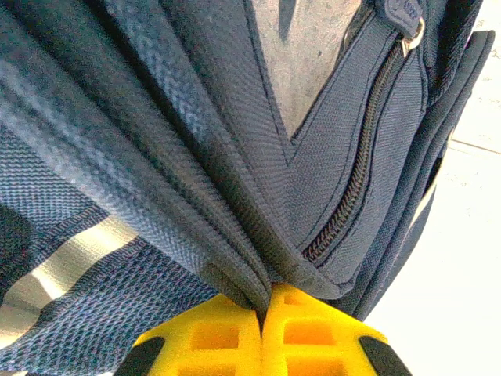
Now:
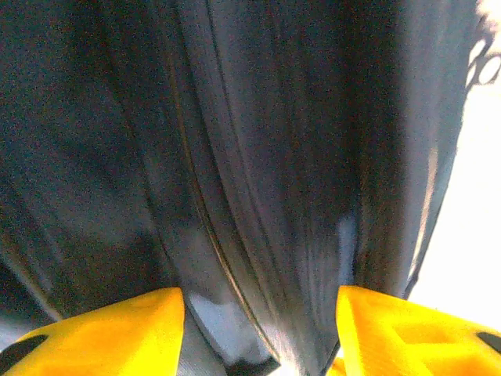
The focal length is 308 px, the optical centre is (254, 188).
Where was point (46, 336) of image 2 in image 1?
on the gripper
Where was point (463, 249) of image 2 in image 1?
[418, 297]
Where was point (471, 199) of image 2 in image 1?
[430, 245]
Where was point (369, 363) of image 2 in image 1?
on the gripper
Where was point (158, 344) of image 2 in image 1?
on the gripper
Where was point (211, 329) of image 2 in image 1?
out of view
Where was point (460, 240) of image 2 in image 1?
[416, 287]
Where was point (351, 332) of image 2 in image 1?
on the gripper
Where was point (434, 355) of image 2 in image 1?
on the gripper
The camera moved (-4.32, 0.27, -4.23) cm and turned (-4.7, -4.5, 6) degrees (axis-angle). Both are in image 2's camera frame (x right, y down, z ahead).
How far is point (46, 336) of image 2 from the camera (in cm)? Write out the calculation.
Match in image 1: it moves with the camera, so can't triangulate
Depth by eye ≈ 6.4 cm
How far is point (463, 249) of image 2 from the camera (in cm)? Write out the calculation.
Match in image 1: (418, 297)
Lens distortion: small
With the camera's turn undone = (418, 297) rotated by (4.7, 4.5, -6) degrees = (456, 255)
Disparity in x = 456 − 463 = -7 px, too small to triangulate
Depth by eye ≈ 62.3 cm
